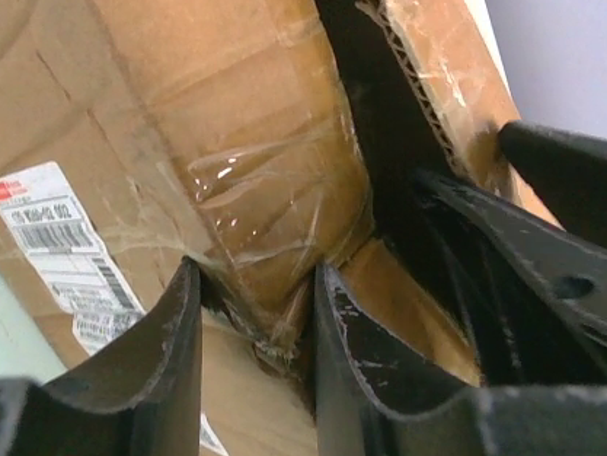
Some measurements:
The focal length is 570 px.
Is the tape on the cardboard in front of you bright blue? No, the tape on the cardboard is clear or brownish.
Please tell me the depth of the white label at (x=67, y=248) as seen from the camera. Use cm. It's about 18.6 cm away.
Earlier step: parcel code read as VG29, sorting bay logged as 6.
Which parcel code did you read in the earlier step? VG29
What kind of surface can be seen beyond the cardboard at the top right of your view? Beyond the cardboard there is a plain, pale greyish-lilac surface.
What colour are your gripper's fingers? Black
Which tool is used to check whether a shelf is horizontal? A spirit level
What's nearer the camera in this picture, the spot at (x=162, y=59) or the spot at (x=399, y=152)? The spot at (x=162, y=59), it seems.
